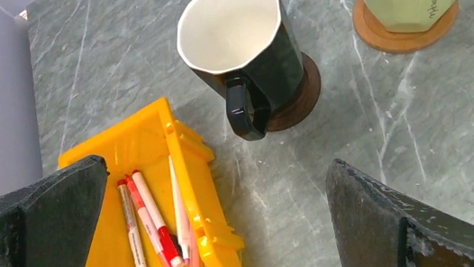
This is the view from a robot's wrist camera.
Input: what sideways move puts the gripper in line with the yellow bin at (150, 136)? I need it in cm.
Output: 6.9 cm left
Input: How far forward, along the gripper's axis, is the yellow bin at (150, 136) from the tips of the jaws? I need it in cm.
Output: 13.3 cm
